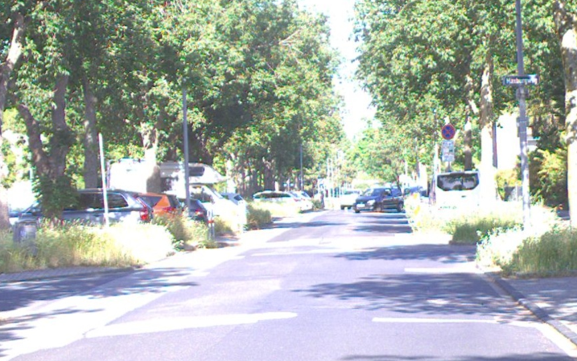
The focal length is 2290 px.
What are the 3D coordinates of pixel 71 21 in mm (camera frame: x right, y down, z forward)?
(-4768, -3490, 50817)

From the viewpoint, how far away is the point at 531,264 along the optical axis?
37.8 m

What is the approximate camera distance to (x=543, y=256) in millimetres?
37323

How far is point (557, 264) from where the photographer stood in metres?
36.6

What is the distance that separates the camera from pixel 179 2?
192 feet

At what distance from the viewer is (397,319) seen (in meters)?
26.2

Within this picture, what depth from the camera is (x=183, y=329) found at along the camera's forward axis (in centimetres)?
2494

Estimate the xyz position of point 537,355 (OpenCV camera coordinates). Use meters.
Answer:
(2.22, 1.55, 20.37)

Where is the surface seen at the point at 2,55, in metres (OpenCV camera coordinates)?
(-6.41, -2.78, 51.71)

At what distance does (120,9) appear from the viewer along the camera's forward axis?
56558 mm

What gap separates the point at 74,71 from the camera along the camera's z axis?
58.5 metres

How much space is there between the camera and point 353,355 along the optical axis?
20.1 m
